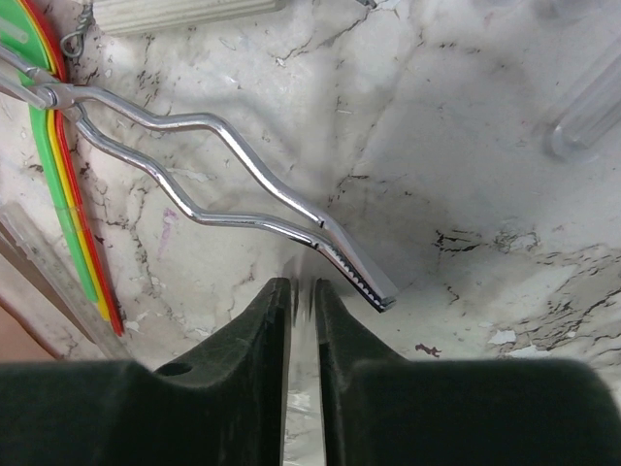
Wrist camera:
At what distance from the camera does pixel (446, 318) appear?
=> 5.6 inches
does the camera sit more than 3 inches from pixel (494, 341)
Return a boolean.
=> true
Give me the direct distance from pixel (446, 318) to pixel (494, 341).
=> 0.7 inches
Depth to pixel (286, 254), please.
=> 5.9 inches
Is pixel (177, 205) farther from the camera than pixel (519, 69), or is it the other way around?
=> pixel (177, 205)
camera to pixel (509, 270) distance pls
=> 5.0 inches
Report the depth value at pixel (414, 76).
=> 4.2 inches
